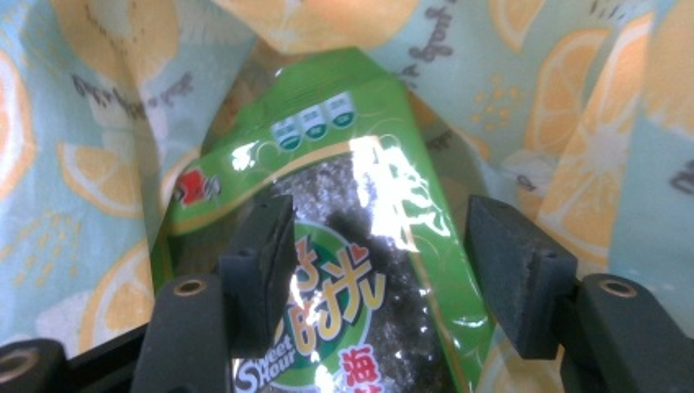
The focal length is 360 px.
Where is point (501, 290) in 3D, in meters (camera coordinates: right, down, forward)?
(0.035, 0.021, 0.079)

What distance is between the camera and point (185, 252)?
0.398 ft

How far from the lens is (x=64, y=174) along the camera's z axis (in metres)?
0.089

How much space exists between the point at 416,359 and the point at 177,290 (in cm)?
6.7

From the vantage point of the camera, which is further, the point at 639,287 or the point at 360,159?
the point at 360,159

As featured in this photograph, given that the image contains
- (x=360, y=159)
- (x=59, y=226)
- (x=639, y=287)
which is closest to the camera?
(x=639, y=287)

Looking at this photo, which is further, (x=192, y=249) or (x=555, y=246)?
(x=192, y=249)

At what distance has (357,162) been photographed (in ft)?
0.373

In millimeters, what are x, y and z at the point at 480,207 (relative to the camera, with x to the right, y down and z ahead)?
(34, 3, 90)

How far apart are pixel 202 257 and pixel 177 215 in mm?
19

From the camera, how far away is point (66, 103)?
10.4 centimetres

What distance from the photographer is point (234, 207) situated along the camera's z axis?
0.368 feet

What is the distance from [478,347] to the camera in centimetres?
9.2

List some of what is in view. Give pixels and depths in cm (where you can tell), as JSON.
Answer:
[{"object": "fabric bag", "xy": [99, 123]}, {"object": "green snack packet", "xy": [352, 246], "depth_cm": 10.9}]

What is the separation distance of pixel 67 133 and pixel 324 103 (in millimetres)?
76

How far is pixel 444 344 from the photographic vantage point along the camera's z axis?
3.87 inches

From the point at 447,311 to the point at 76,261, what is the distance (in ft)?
0.326

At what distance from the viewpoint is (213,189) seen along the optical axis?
119 millimetres
